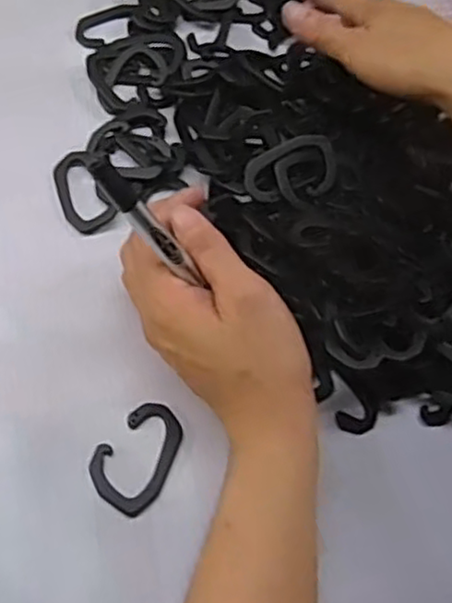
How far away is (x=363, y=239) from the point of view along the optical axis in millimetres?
376

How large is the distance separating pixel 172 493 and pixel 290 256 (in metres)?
0.13

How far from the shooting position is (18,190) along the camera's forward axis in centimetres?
39.9

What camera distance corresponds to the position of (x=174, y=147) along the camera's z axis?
0.42 metres

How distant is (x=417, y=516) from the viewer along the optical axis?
0.37 meters

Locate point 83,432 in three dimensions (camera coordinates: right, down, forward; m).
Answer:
(-0.072, 0.064, 0.348)

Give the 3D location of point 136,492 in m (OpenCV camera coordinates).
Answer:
(-0.044, 0.089, 0.339)

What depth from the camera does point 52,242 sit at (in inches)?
15.30

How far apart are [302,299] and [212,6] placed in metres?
0.24

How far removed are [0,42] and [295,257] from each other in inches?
10.20

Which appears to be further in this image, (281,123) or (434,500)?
(281,123)

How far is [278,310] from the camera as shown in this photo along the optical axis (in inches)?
12.29

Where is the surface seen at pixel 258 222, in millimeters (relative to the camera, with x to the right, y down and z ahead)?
(16, -44, 379)

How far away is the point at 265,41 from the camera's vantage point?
0.49 meters

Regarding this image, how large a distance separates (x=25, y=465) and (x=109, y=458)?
40 millimetres

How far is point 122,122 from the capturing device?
0.41 m

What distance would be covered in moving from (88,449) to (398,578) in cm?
15.6

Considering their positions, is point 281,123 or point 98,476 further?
point 281,123

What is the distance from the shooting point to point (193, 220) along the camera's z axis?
1.070 ft

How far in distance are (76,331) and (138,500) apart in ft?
0.30
